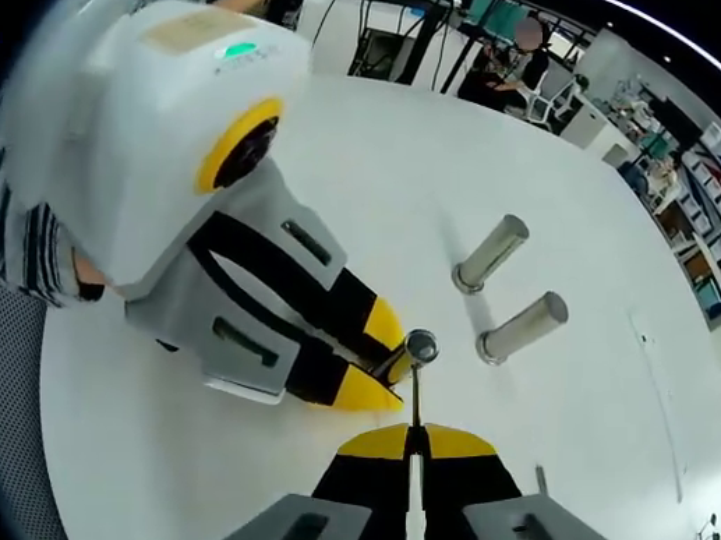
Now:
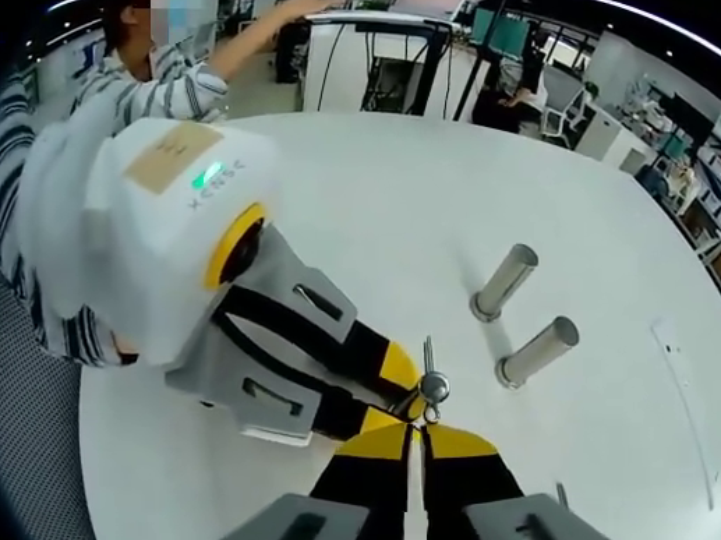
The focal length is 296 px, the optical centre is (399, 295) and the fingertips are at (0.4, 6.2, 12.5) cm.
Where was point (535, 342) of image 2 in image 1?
[519, 318]
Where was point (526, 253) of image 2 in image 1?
[518, 224]
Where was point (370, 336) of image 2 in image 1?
[357, 288]
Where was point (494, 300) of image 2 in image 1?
[478, 272]
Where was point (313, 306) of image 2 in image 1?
[301, 246]
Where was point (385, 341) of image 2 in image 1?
[372, 294]
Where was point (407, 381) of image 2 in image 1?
[391, 340]
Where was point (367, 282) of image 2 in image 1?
[352, 239]
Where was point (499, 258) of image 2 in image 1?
[488, 229]
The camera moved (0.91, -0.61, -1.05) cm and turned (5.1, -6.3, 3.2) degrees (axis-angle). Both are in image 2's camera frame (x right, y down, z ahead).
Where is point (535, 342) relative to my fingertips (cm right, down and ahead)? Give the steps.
Match in image 1: (519, 318)
Lens distortion: too large to triangulate
Depth ≈ 16.1 cm
Right of the camera ≈ 8.1 cm
Down from the camera ≈ 2.8 cm
From the fingertips = (right, down, depth) - fingertips = (8.1, 2.8, 16.1) - (0.4, 6.2, 12.5) = (7.7, -3.4, 3.6) cm
Between the fingers? no
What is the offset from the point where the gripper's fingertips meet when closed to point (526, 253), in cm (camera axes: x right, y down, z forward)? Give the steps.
Match in image 1: (518, 224)
Lens distortion: small
Corrected for the turn = (518, 224) rotated by (-5.1, 6.3, -3.2) degrees = (551, 241)
Disparity in x = 551 - 526 = 25 px
Pixels from centre = 551 - 399 = 152 px
Depth = (focal length * move right - pixels from centre * move ahead) / disparity = (296 * 0.91 - 152 * (-1.05)) / 25 = (269.36 - (-159.6)) / 25 = 428.96 / 25 = 17.2 cm
Right of the camera ≈ 8.0 cm
Down from the camera ≈ -2.6 cm
From the fingertips = (right, down, depth) - fingertips = (8.0, -2.6, 17.2) - (0.4, 6.2, 12.5) = (7.6, -8.8, 4.7) cm
Between the fingers? no
